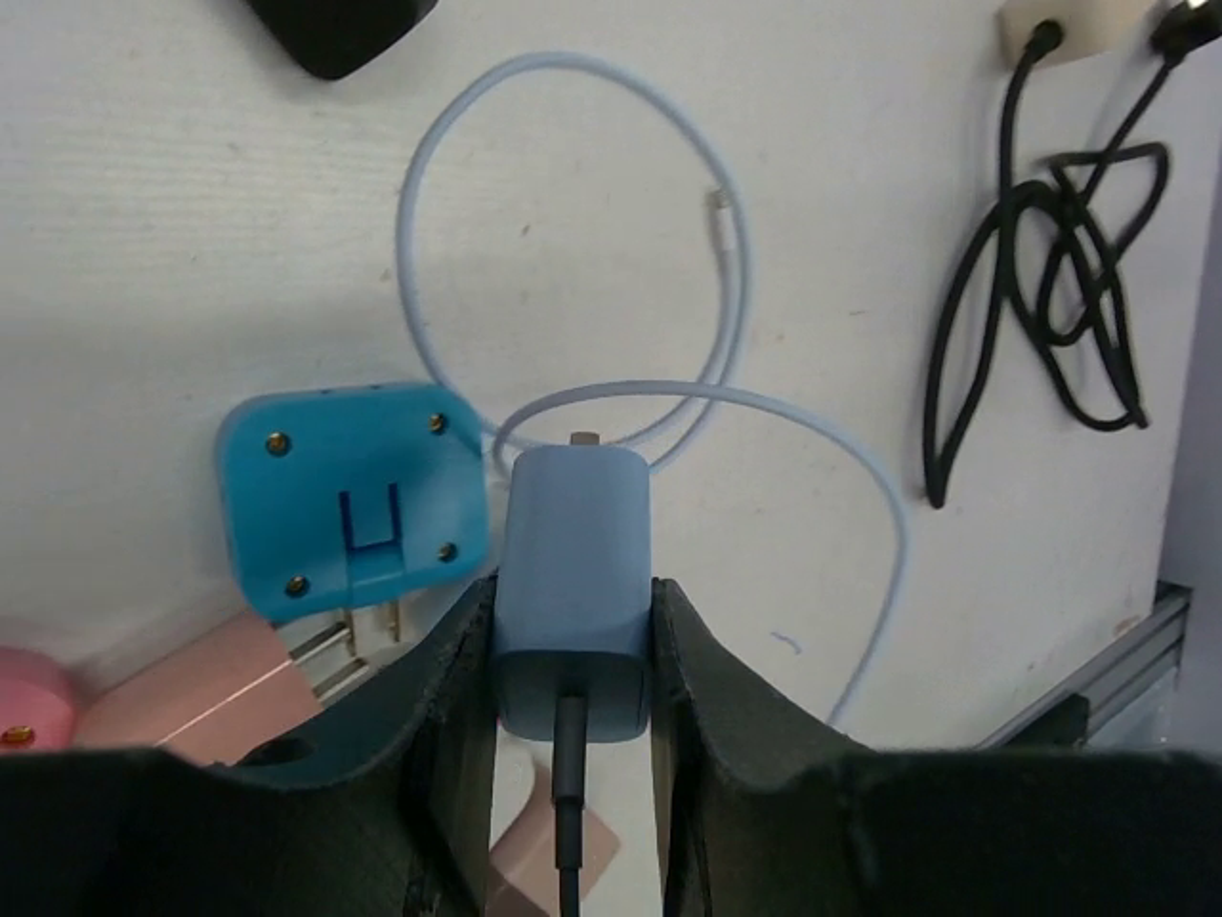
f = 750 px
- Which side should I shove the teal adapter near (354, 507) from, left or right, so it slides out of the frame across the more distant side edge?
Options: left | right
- left
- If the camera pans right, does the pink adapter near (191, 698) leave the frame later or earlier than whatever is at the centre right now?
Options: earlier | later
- earlier
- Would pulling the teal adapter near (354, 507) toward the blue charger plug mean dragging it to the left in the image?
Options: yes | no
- no
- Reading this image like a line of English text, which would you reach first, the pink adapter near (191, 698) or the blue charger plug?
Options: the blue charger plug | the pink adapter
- the pink adapter
